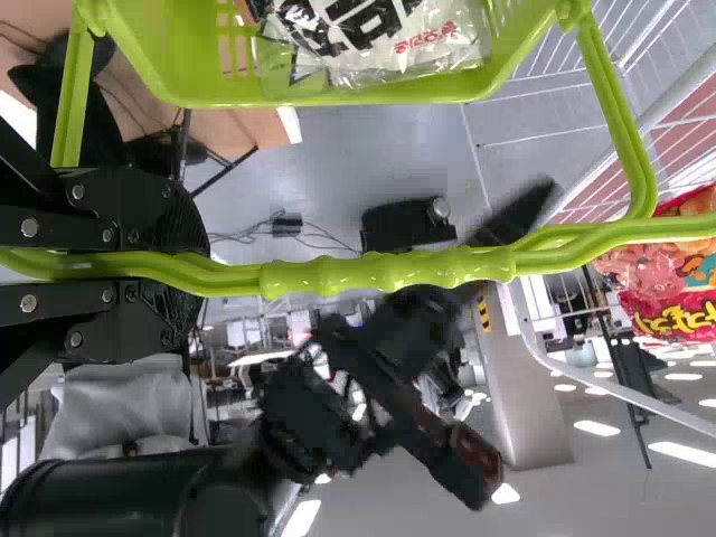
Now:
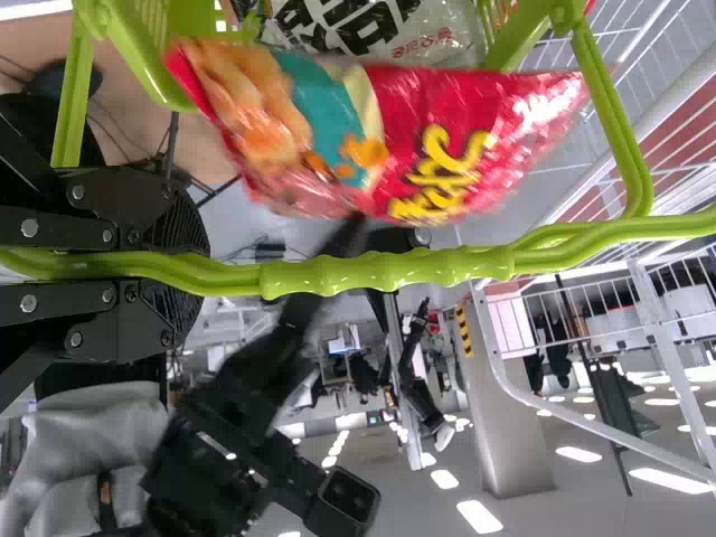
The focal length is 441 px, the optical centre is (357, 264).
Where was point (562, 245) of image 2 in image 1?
moved
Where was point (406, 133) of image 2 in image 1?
moved
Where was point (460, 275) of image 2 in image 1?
moved
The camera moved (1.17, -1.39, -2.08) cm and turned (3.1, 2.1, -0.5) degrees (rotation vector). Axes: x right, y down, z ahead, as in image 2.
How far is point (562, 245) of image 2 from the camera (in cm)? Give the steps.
In image 1: it moved, so can't triangulate
Depth by eye: about 16.7 cm
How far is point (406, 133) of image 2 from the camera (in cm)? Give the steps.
In image 1: it moved, so can't triangulate
Depth by eye: about 20.0 cm
